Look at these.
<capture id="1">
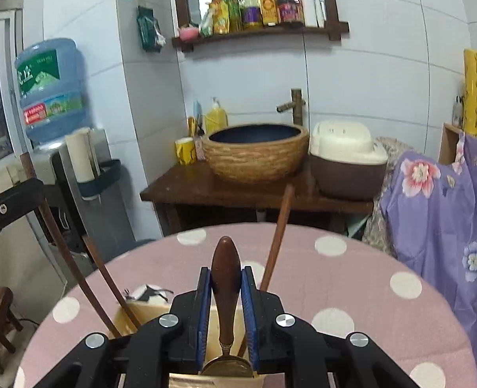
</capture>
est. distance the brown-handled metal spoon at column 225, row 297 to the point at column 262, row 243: 0.415 meters
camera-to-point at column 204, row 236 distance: 0.566 meters
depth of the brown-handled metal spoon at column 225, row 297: 0.113 meters
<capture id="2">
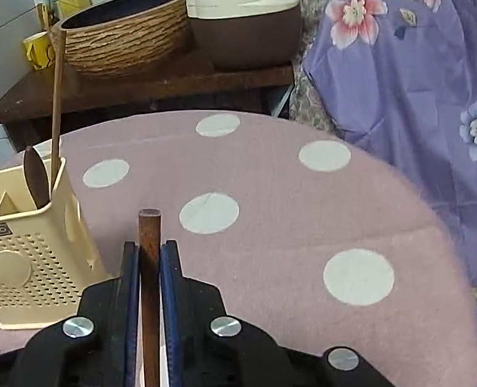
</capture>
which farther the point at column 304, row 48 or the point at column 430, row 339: the point at column 304, row 48
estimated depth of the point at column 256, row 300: 0.355 meters
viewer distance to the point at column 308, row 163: 0.504 meters
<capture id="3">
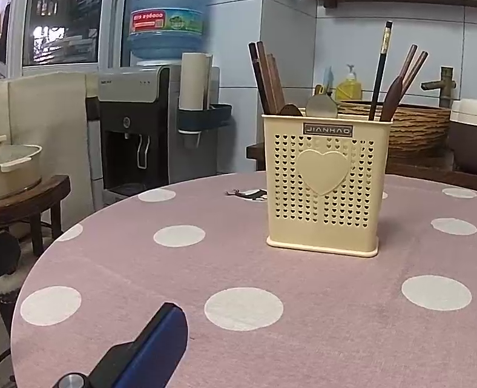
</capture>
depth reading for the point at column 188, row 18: 1.096 meters
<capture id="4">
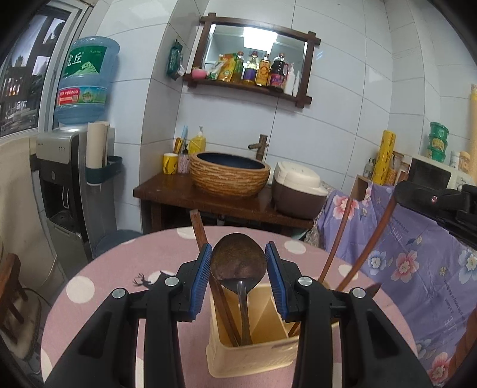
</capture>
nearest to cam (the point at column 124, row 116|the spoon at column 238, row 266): the spoon at column 238, row 266
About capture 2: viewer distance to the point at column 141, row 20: 0.743 meters
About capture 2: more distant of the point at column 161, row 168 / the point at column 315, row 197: the point at column 161, row 168
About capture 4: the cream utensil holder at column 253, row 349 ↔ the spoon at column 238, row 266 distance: 0.086 meters
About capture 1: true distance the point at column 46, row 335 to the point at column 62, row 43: 0.903 meters
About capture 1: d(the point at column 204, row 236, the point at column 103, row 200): 0.552 meters
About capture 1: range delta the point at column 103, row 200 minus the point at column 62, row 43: 0.292 meters
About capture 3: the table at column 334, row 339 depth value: 0.270 meters
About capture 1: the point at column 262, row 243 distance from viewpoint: 0.521 meters
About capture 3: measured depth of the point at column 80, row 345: 0.273 meters
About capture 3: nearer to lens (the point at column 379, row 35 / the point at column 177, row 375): the point at column 177, row 375
